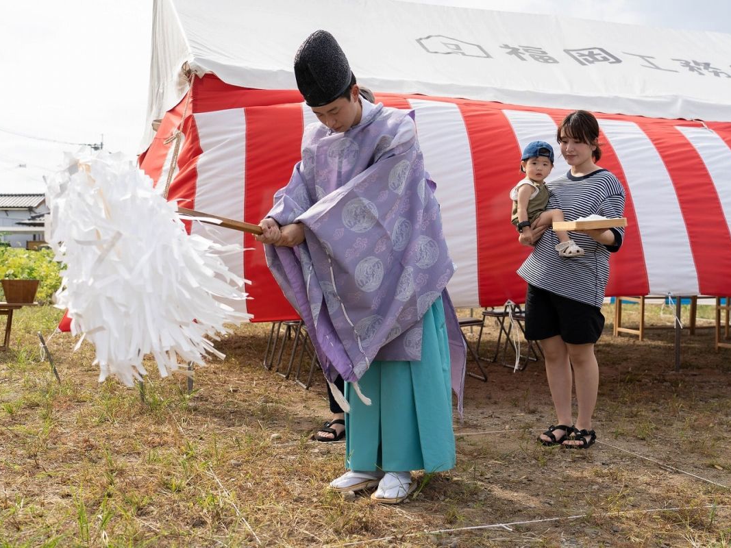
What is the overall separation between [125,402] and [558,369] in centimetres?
201

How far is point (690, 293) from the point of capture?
3784mm

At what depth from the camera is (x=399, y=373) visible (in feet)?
7.05

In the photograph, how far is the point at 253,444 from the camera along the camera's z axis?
2736mm

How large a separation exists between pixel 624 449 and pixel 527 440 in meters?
0.39

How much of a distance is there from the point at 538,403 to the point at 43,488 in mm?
2519

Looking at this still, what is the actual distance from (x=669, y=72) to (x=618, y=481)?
3989 mm

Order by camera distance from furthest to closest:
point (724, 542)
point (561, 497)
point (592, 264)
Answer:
1. point (592, 264)
2. point (561, 497)
3. point (724, 542)

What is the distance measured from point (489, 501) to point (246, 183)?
203 centimetres

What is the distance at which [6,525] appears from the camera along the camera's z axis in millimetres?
1933

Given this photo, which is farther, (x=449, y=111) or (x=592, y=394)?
(x=449, y=111)

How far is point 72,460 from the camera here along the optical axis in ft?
8.34

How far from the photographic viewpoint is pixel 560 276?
2.70 metres

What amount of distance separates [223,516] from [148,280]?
0.81 metres

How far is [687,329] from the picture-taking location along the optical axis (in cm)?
724

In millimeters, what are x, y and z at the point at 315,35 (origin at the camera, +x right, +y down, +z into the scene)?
(-148, -705, 2025)

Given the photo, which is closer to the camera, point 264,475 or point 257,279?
point 264,475

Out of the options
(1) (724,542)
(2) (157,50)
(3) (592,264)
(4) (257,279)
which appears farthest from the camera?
(2) (157,50)

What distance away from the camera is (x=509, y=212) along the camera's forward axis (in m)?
3.83

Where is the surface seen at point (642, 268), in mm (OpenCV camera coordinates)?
(1535, -32, 3784)

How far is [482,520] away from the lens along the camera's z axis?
206 centimetres

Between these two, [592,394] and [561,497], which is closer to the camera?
[561,497]

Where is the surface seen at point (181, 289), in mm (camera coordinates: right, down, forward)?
(-461, 39, 1718)
